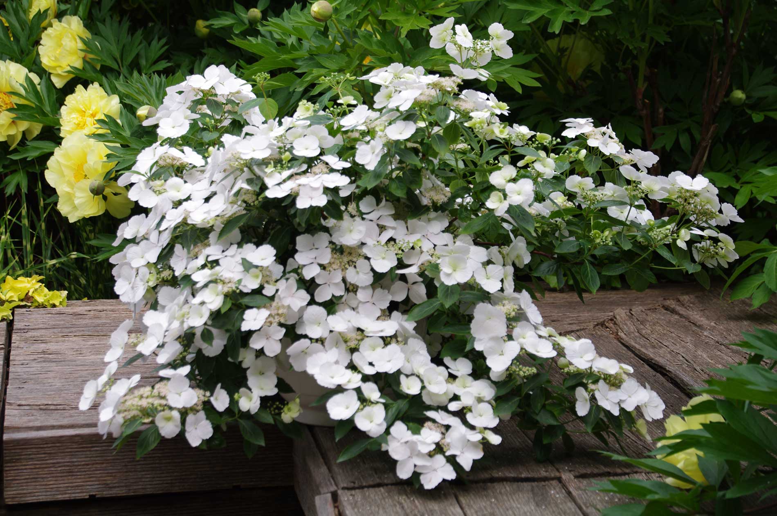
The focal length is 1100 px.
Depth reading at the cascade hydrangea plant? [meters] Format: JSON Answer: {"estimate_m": 1.5}
